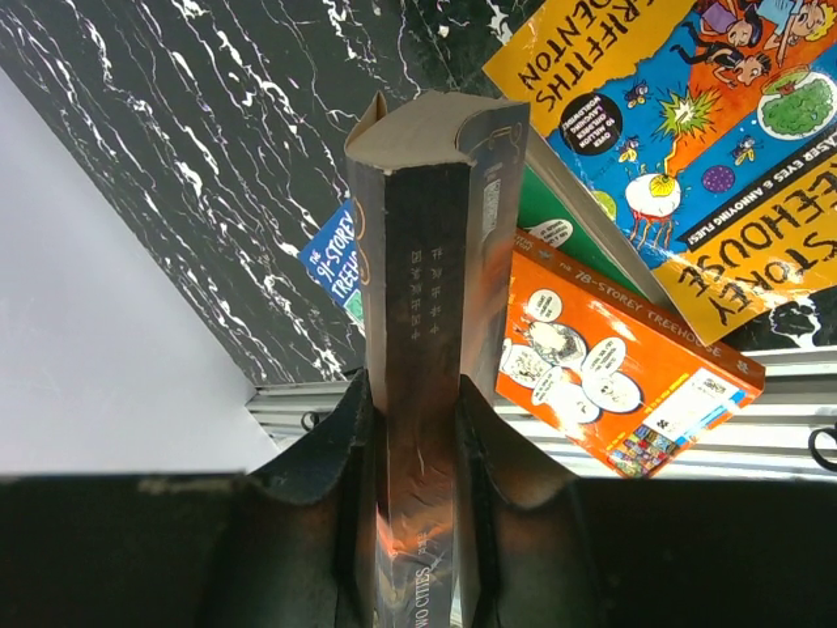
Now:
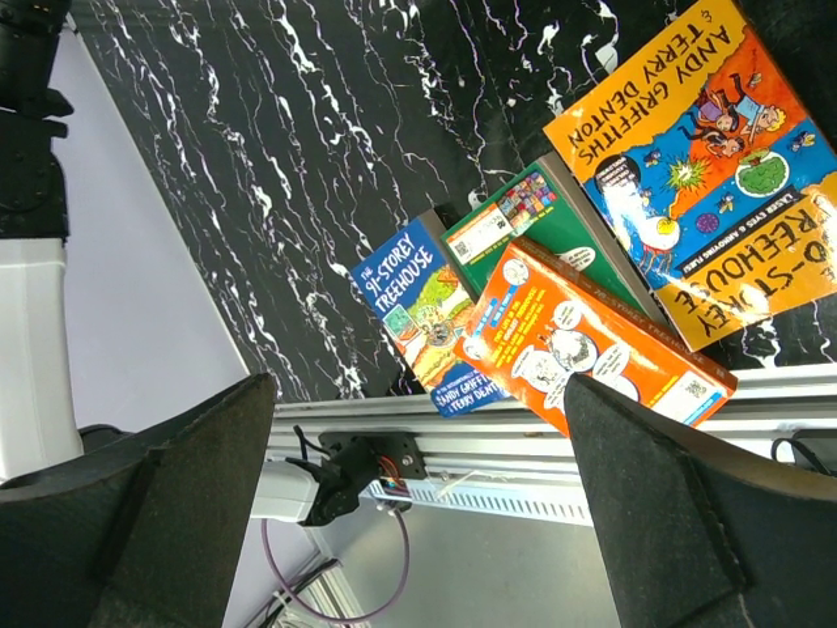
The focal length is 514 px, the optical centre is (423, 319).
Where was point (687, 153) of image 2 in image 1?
[686, 84]
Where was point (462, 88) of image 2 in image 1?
[378, 17]
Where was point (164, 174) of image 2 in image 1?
[85, 155]
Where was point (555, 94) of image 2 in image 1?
[498, 14]
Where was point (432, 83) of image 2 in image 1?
[341, 15]
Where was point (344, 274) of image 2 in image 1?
[296, 254]
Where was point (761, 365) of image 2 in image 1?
[795, 345]
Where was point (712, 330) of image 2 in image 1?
[729, 315]
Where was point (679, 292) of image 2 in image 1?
[684, 269]
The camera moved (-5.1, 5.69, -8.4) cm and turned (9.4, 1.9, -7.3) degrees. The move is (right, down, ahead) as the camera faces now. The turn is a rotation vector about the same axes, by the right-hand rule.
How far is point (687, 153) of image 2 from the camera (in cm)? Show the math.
In image 1: (686, 84)
Lens distortion: small
With the camera's turn undone = (686, 84) rotated by (-9.4, -1.9, 7.3) degrees = (672, 213)
Shift in y = 213 - 153 = 60 px
Pixels from centre = 213 - 319 = -106 px
Depth = (focal length * move down - pixels from centre * move ahead) / shift = (514 * 5.69 - (-106) * (-8.4)) / 60 = (2924.66 - 890.4) / 60 = 2034.26 / 60 = 33.9 cm
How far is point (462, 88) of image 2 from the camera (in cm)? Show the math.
In image 1: (378, 17)
Lens distortion: small
With the camera's turn undone = (378, 17) rotated by (-9.4, -1.9, 7.3) degrees = (396, 117)
Shift in x = 396 - 462 = -66 px
Pixels from centre = 396 - 423 = -27 px
Depth = (focal length * move right - pixels from centre * move ahead) / shift = (514 * (-5.1) - (-27) * (-8.4)) / (-66) = (-2621.4 - 226.8) / (-66) = -2848.2 / (-66) = 43.2 cm
